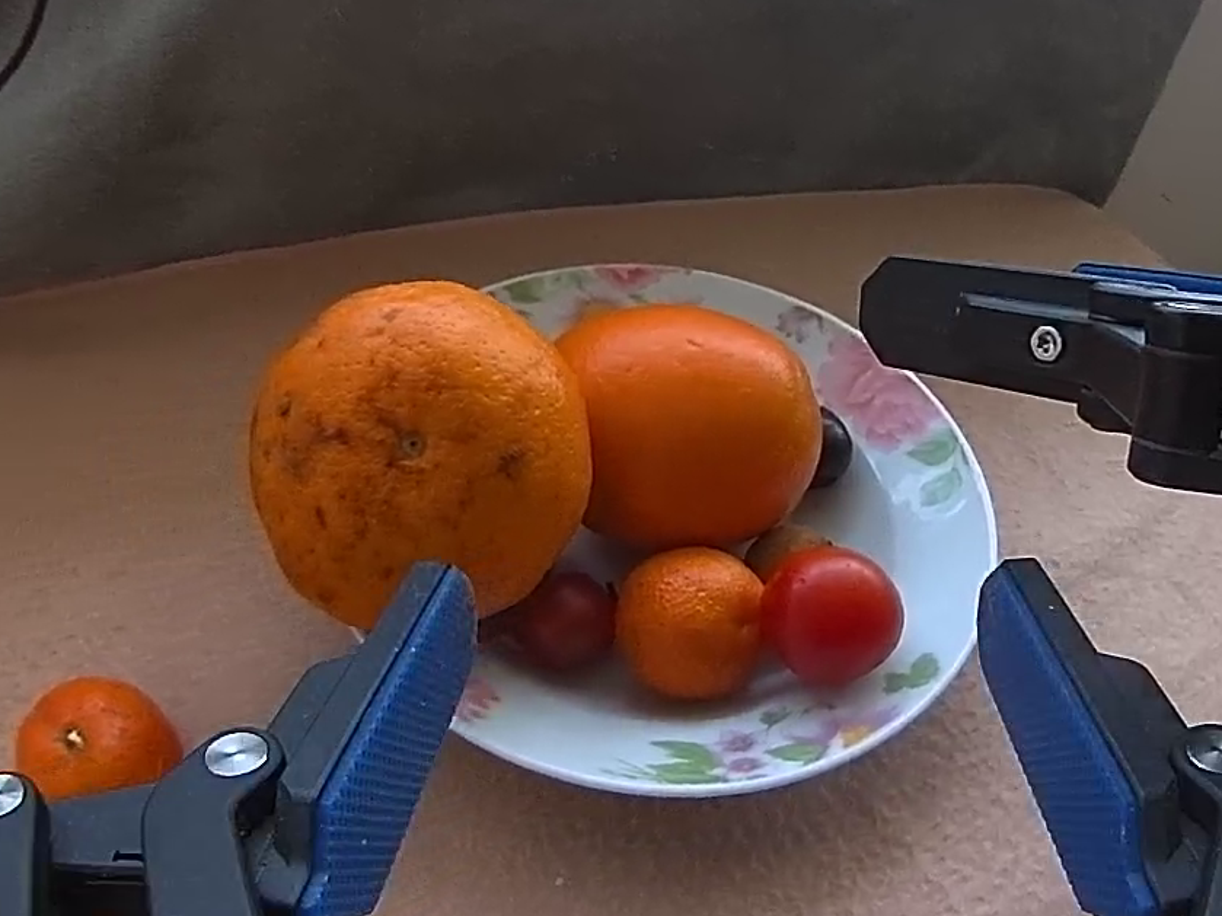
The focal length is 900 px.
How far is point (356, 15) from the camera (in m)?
0.244
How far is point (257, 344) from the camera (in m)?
0.266
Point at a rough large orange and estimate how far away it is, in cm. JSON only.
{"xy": [417, 425], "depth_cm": 15.7}
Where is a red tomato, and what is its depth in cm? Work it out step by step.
Pixel: (829, 609)
Opposite edges: (779, 657), (881, 571)
Apparent size = √((881 - 779)² + (657 - 571)²) = 133 px
True size ≈ 3.0 cm
Distance = focal length · true size / apparent size = 900 · 3.0 / 133 = 20.3 cm
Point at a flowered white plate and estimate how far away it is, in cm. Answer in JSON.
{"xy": [909, 504], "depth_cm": 24.7}
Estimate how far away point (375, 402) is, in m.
0.156
